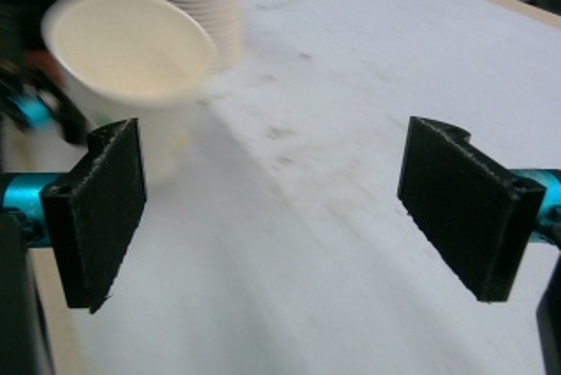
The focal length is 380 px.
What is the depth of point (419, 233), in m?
0.23
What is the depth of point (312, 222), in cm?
23.9
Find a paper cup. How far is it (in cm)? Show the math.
Pixel: (129, 46)
Edge pixels: (87, 115), (189, 16)
Apparent size = √((189 − 87)² + (115 − 16)²) = 142 px
Real size ≈ 7.2 cm
Distance from the camera = focal length × real size ÷ apparent size = 380 × 7.2 ÷ 142 = 19.3 cm
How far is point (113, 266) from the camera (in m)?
0.09
